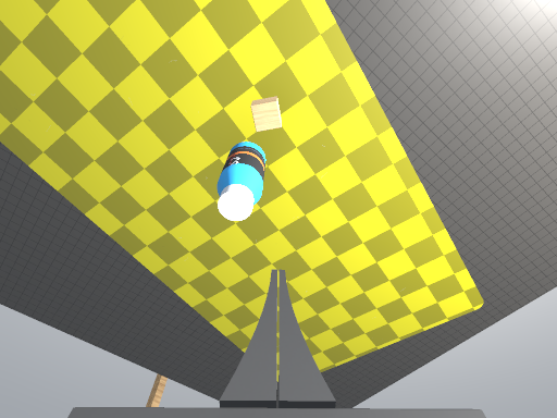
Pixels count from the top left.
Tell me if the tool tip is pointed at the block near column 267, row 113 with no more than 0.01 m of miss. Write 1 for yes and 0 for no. 0
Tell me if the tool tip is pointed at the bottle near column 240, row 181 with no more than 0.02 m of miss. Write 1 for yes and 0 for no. 0
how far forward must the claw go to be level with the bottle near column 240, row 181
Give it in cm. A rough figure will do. 17 cm.
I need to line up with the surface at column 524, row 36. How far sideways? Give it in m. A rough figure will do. 0.23 m to the right.
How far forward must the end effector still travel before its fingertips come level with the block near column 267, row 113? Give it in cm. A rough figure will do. 23 cm.
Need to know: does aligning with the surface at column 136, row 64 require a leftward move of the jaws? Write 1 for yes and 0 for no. 1
